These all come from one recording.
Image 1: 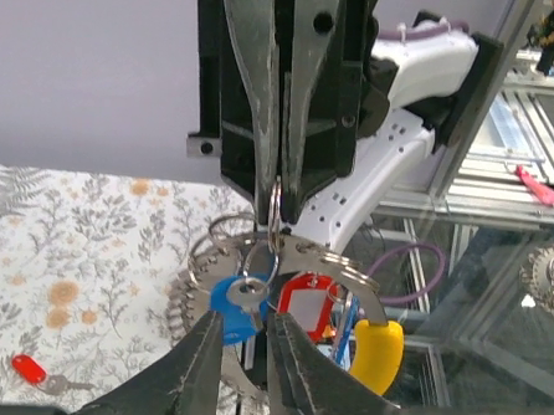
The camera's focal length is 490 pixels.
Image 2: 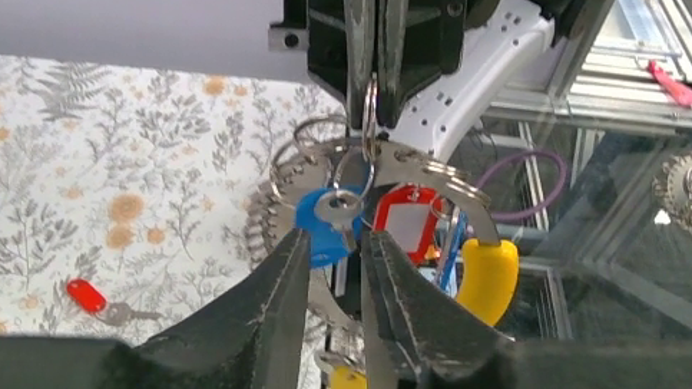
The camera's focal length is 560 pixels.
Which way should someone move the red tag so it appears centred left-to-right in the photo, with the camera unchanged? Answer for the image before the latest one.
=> right
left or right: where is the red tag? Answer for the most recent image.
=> left
